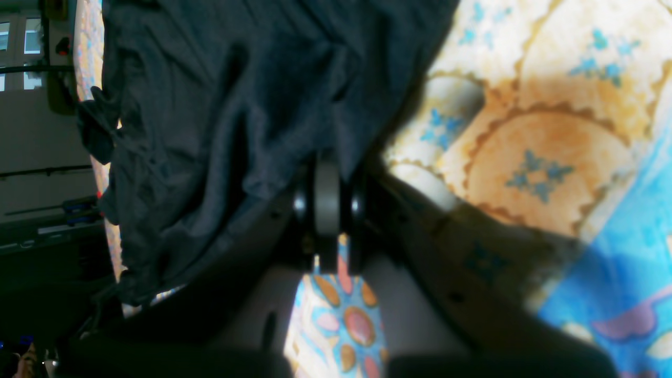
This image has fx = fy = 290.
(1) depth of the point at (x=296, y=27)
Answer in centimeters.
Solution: about 11 centimeters
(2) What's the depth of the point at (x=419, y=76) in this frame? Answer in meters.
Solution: about 0.08 meters
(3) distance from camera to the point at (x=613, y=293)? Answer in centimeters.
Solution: about 6 centimeters
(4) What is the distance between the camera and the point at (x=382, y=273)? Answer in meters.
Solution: about 0.08 meters
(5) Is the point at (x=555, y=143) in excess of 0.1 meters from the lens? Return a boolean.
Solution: false
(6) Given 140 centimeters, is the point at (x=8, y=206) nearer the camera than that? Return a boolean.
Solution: false
